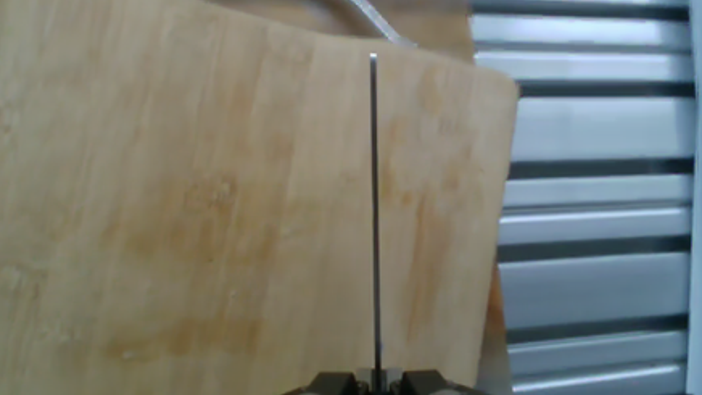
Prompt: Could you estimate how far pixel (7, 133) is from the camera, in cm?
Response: 27.6

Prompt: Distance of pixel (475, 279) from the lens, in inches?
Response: 12.6

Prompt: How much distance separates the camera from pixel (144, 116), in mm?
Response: 288

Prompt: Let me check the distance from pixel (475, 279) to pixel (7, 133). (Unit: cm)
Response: 19.6

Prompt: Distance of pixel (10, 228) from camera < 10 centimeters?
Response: No

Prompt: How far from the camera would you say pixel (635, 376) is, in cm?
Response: 36.1

